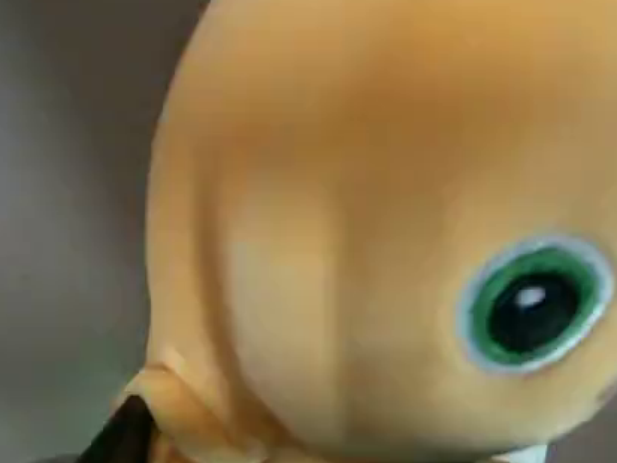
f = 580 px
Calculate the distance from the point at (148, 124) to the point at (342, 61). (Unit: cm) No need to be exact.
Close to 11 centimeters.

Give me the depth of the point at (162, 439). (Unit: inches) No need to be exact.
Its depth is about 5 inches.

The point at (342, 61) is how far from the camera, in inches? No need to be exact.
Roughly 3 inches.

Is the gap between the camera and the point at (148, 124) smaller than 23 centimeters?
yep

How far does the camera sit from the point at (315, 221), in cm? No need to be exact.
The camera is 9 centimeters from the point at (315, 221).

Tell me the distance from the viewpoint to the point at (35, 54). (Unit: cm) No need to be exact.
That's 15 centimeters.

